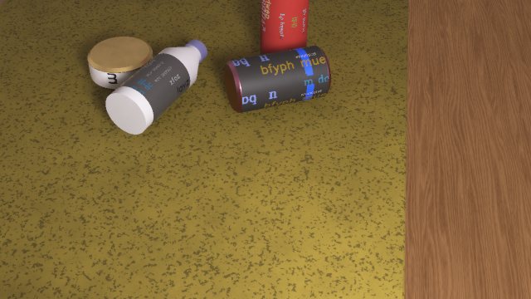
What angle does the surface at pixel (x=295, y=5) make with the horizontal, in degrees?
90
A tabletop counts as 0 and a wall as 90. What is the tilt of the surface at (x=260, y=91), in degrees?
74
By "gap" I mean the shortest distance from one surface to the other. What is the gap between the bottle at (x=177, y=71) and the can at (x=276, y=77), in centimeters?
3.7
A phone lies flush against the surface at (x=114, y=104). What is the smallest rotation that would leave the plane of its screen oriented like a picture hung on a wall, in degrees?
0
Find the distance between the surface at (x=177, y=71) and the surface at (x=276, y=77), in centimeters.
12.4
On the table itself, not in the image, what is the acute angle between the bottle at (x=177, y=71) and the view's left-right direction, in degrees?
63
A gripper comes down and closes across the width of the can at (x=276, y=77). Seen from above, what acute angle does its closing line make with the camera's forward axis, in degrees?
19
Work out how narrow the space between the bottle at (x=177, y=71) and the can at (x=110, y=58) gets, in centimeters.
1.0
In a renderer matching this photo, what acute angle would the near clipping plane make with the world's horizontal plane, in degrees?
49
